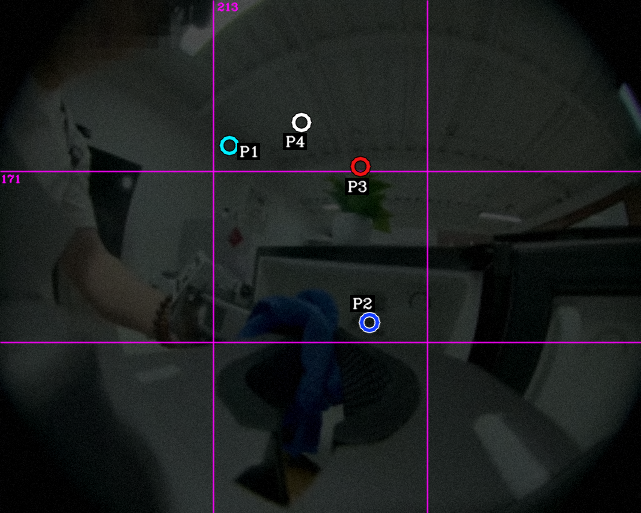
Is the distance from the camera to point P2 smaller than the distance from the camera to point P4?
yes
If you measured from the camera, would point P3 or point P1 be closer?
point P1
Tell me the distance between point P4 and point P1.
1.03 meters
